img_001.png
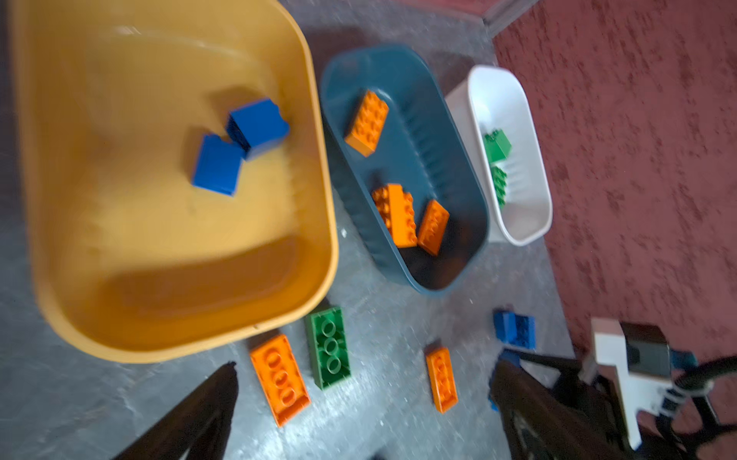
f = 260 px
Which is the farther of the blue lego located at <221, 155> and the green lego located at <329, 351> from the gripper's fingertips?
the blue lego
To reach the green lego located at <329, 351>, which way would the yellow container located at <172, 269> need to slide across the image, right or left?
right
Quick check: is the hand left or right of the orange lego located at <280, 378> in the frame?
right
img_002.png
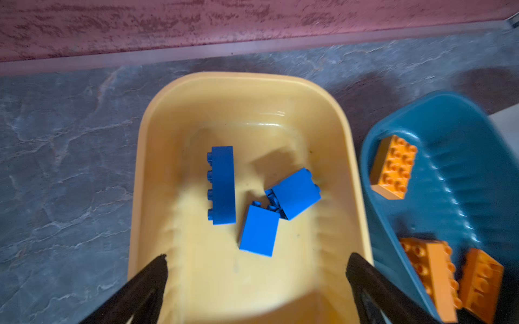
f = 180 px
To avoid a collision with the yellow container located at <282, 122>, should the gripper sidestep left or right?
left
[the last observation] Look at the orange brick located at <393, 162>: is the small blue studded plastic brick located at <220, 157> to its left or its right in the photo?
left
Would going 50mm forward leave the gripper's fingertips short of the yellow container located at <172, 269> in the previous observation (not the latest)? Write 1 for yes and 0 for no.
1
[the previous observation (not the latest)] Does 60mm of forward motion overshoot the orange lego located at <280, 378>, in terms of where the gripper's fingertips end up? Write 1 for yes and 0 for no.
0
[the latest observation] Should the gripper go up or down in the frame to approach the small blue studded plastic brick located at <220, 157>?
up
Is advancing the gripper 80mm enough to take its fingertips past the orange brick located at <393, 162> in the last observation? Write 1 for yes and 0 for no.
0
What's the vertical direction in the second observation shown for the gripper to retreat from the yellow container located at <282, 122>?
down
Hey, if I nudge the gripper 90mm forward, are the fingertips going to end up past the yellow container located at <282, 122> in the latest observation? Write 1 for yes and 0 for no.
0
